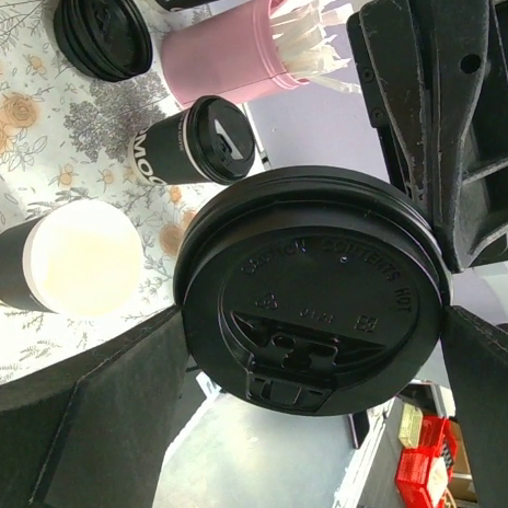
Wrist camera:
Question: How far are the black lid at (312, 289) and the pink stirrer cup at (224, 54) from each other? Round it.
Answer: Just about 18 inches.

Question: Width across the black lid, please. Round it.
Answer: About 3 inches, judging by the image.

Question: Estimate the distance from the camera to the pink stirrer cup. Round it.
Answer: Its depth is about 21 inches.

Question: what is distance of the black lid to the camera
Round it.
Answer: Estimated at 5 inches.

